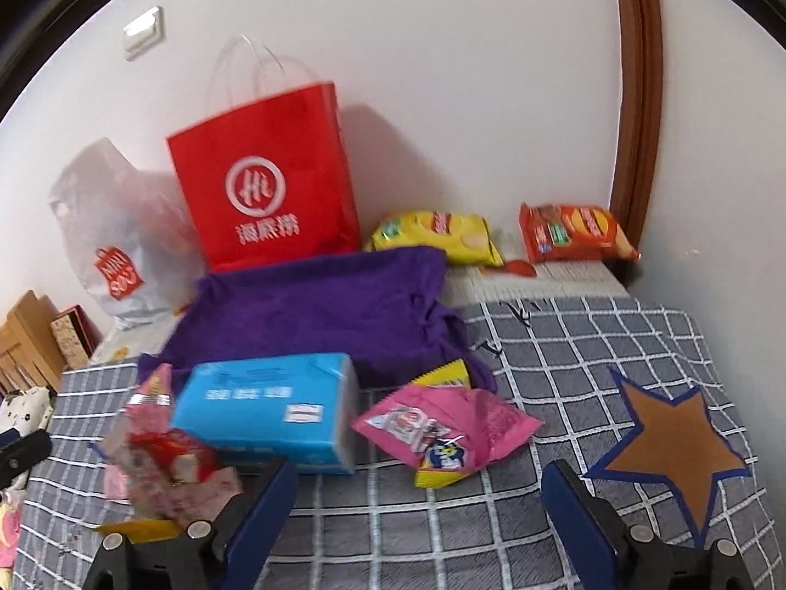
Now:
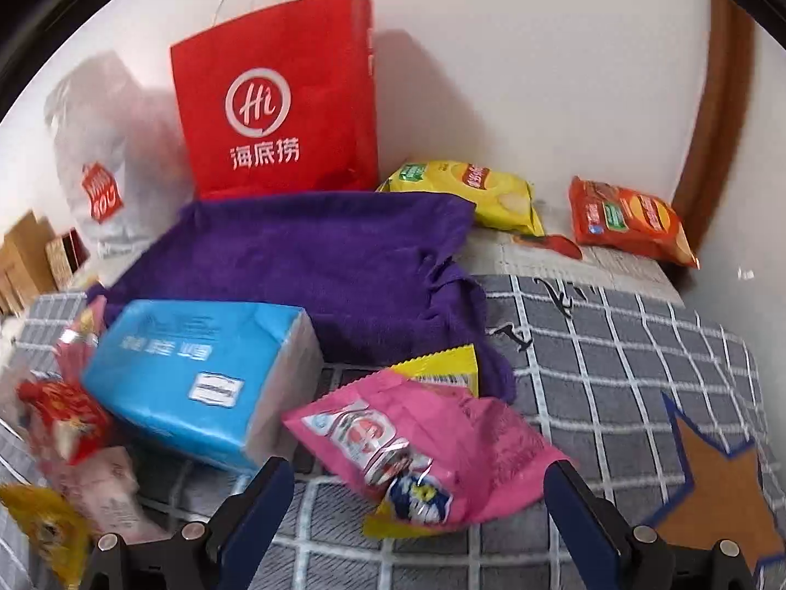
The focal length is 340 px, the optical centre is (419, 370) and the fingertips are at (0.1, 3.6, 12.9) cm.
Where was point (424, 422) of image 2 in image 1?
[443, 407]
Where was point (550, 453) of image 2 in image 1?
[525, 419]
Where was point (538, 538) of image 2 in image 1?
[529, 477]
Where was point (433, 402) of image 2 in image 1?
[445, 396]
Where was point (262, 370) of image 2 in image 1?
[333, 396]
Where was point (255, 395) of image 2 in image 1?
[333, 412]
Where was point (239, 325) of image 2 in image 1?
[305, 370]
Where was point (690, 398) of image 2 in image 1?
[634, 367]
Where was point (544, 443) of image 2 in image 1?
[520, 413]
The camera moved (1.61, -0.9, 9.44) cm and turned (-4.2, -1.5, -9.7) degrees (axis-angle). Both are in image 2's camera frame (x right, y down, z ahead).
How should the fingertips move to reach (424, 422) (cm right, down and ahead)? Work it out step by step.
Match in image 1: (443, 407)
Lens distortion: small
Corrected for the turn = (443, 407) rotated by (4.2, 1.5, 9.7) degrees = (447, 386)
Disparity in y = 386 - 422 = -36 px
Pixels from centre = 386 - 370 = 16 px
Depth = (focal length × move down - pixels from centre × move ahead) / disparity = (340 × (-0.9) - 16 × 9.44) / (-36) = (-306 - 151.04) / (-36) = -457.04 / (-36) = 12.7 cm
Right of the camera = (x - centre x) × depth / focal length = (424 - 419) × 12.7 / 340 = 0.2 cm
Down from the camera = (y - centre y) × depth / focal length = (422 - 370) × 12.7 / 340 = 1.9 cm
From the fingertips = (right, down, depth) - fingertips = (0.2, 1.9, 12.7) - (0.1, 3.6, 12.9) = (0.1, -1.7, -0.2) cm
Is that point where the fingertips would close? maybe
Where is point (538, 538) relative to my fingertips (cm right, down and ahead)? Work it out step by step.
Match in image 1: (529, 477)
Lens distortion: too large to triangulate
Depth ≈ 15.0 cm
Right of the camera ≈ 6.1 cm
Down from the camera ≈ 8.6 cm
From the fingertips = (right, down, depth) - fingertips = (6.1, 8.6, 15.0) - (0.1, 3.6, 12.9) = (6.0, 5.0, 2.1) cm
Is that point where the fingertips would close? no
